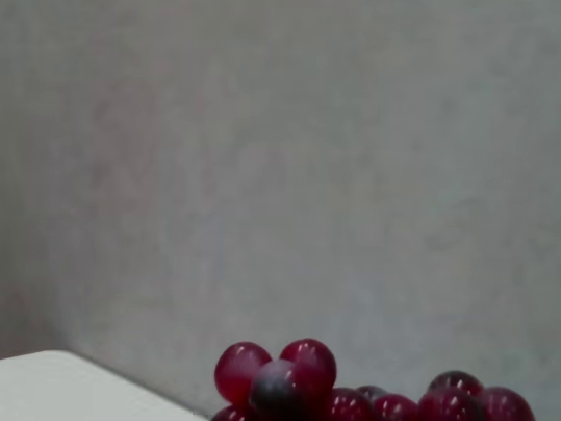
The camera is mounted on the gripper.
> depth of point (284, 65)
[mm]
650
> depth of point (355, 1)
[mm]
602
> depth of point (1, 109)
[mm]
931
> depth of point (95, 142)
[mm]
816
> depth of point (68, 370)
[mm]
809
